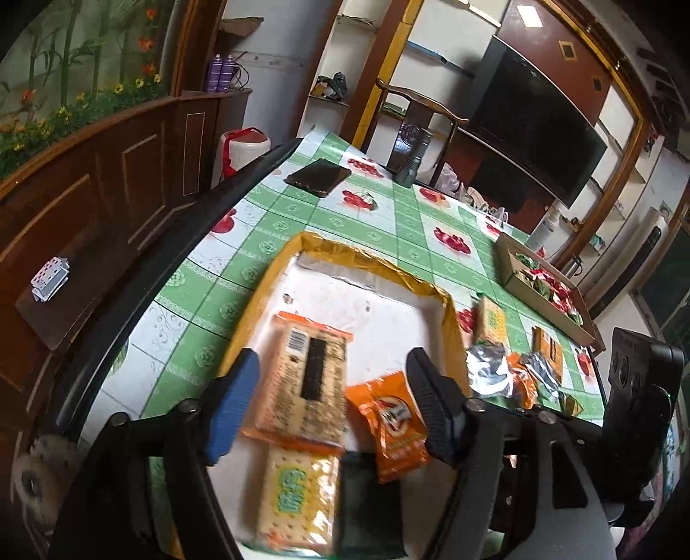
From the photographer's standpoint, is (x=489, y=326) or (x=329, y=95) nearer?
(x=489, y=326)

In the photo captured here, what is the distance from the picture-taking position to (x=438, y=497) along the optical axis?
0.153 metres

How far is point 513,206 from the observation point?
1.609 meters

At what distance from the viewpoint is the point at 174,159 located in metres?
1.055

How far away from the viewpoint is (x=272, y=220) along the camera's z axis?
1.128 ft

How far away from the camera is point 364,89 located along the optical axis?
1.189 meters

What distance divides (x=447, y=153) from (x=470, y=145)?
555mm

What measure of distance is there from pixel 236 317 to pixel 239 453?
12.0cm

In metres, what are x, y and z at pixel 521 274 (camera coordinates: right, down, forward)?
(0.392, -0.017, 0.448)

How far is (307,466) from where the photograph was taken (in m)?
0.142

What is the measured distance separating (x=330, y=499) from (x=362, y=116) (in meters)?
1.612

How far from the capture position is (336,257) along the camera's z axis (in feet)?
0.907

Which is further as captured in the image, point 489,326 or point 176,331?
point 489,326

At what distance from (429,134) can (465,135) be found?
1.186m

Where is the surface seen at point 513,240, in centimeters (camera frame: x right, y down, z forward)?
(45.0, -10.4, 54.1)

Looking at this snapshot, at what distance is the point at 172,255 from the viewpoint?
0.237 metres

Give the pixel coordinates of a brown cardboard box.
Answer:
(517, 275)

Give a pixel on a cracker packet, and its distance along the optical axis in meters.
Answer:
[308, 379], 0.175 meters

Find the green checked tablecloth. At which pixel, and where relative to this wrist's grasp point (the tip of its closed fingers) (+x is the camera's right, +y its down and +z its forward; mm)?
(302, 215), offset (-42, -131, 242)

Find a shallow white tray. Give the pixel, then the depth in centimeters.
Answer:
(379, 297), 29.7 centimeters

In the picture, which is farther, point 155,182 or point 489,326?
point 155,182
